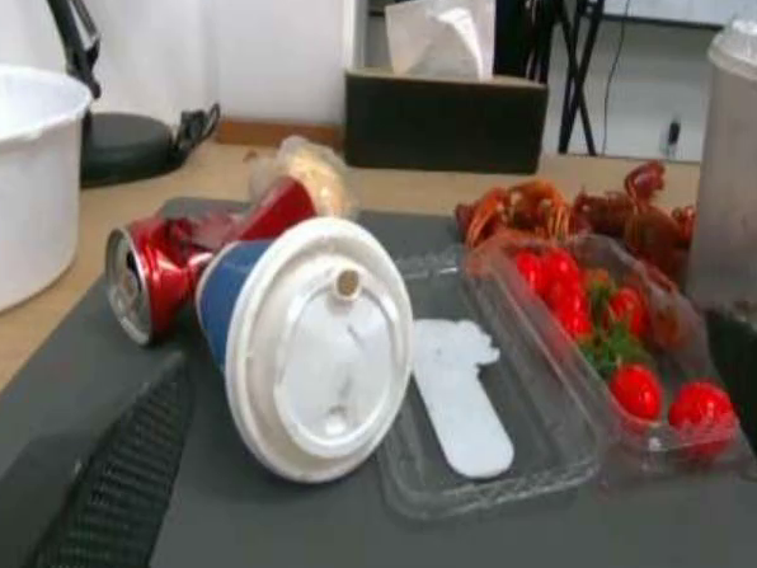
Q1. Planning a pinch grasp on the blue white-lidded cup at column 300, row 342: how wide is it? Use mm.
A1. 89

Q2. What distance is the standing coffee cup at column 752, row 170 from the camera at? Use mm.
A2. 421

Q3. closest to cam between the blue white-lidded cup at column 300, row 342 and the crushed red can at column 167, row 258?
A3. blue white-lidded cup

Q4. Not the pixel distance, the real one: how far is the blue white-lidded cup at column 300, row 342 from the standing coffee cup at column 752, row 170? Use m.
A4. 0.337

